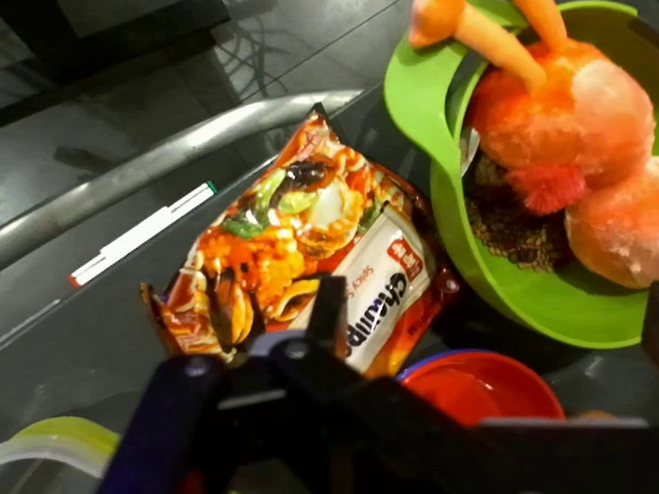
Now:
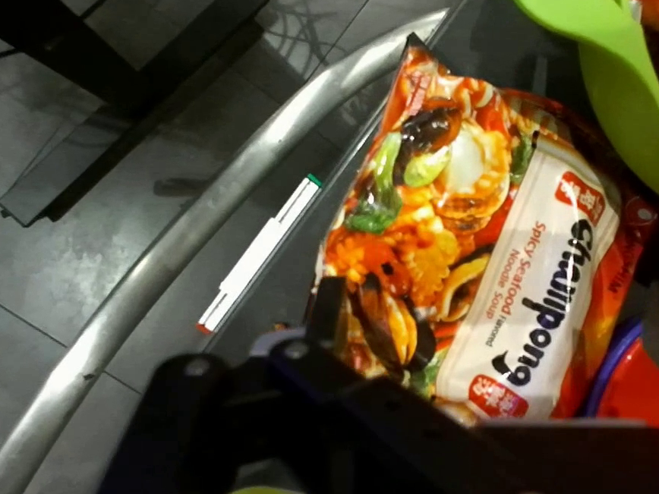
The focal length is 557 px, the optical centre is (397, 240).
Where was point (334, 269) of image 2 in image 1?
[202, 256]
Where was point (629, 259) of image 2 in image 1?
[429, 313]
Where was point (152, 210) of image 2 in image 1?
[45, 172]
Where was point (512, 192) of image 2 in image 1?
[356, 238]
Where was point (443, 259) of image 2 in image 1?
[289, 272]
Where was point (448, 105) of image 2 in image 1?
[328, 162]
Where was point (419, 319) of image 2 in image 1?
[257, 313]
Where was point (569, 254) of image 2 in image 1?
[384, 295]
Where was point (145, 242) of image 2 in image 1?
[29, 200]
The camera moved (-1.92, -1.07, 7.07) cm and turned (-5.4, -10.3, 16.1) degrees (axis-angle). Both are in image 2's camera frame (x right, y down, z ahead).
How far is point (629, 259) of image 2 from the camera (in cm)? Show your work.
Same point in image 1: (429, 313)
Lens distortion: small
Corrected for the turn = (429, 313) rotated by (5.4, 10.3, -16.1) degrees = (542, 236)
Parallax in x = 542 − 629 = -87 px
Pixels from centre = 542 − 397 = 145 px
Depth = (focal length × move right − pixels from centre × move ahead) ÷ parallax = (557 × (-1.92) − 145 × 7.07) ÷ (-87) = (-1069.44 − 1025.15) ÷ (-87) = -2094.59 ÷ (-87) = 24.1 cm
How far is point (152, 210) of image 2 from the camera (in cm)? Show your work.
Same point in image 1: (45, 172)
Lens distortion: small
Corrected for the turn = (45, 172) rotated by (5.4, 10.3, -16.1) degrees = (158, 207)
Parallax in x = 158 − 152 = 6 px, too small to triangulate
Estimated depth ≈ 102.5 cm
